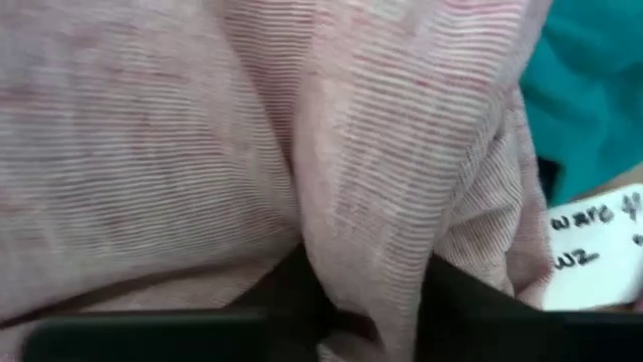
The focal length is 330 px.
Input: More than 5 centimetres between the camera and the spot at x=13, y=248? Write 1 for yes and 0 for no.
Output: 1
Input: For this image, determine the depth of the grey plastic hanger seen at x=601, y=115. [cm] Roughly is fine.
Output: No grey plastic hanger in view, so I can't say.
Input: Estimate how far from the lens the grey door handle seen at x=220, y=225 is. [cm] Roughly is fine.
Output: The camera can't see the grey door handle from here.
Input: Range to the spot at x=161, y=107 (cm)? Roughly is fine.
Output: Approx. 7 centimetres.
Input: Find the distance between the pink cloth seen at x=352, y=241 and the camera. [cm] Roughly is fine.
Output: Approx. 7 centimetres.
